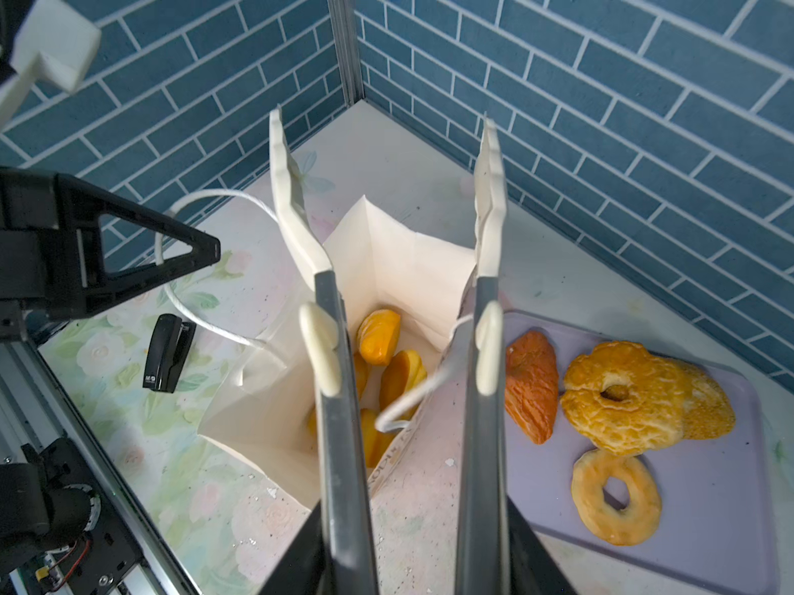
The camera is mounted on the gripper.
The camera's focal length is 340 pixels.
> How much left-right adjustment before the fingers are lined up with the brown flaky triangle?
right by 0.169 meters
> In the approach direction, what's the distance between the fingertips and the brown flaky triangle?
0.304 meters
